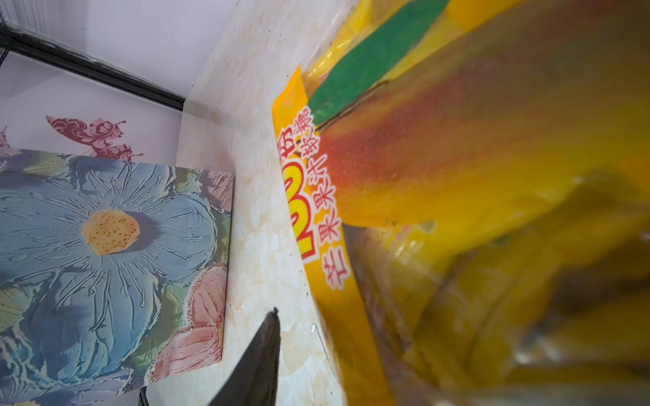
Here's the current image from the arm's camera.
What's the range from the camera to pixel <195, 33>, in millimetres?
I'd say 523 mm.
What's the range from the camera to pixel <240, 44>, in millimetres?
I'd say 372 mm.
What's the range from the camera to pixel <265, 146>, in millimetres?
I'd say 256 mm.
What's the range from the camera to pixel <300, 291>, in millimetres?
I'd say 177 mm.
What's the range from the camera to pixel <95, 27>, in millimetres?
I'd say 512 mm.
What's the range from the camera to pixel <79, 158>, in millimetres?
I'd say 205 mm.
